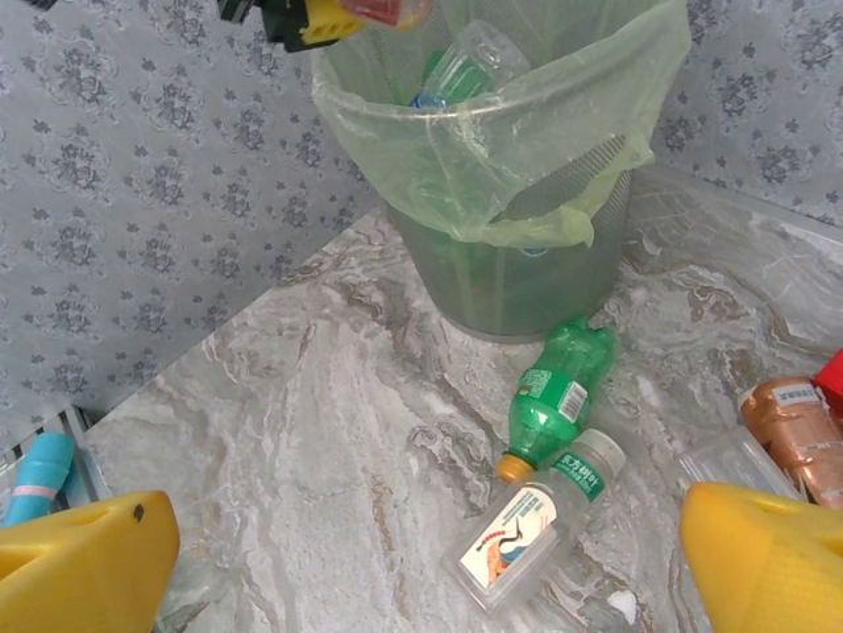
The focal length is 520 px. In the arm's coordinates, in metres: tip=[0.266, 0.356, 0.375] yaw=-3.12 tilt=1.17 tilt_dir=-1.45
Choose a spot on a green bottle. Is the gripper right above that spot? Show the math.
Green bottle: at (560, 388)
Going straight down, the gripper lands: below the image
Error right in the image ≈ 0.045 m
Error up in the image ≈ 0.198 m
Image right, in the arm's axes = (cos(yaw), sin(yaw)) = (cos(-3.12), sin(-3.12)) = (-1.000, -0.022)
Image up, in the arm's axes = (-sin(yaw), cos(yaw)) = (0.022, -1.000)
Move = error right × image right + error up × image up = 0.045 × (-1.000, -0.022) + 0.198 × (0.022, -1.000) = (-0.041, -0.199) m
Target = tip + move = (0.266, 0.356) + (-0.041, -0.199) = (0.225, 0.157) m
Length of the move = √((-0.041)² + (-0.199)²) = 0.203 m
Lined up (within 0.02 m)? 0.203 ≥ 0.02, so no
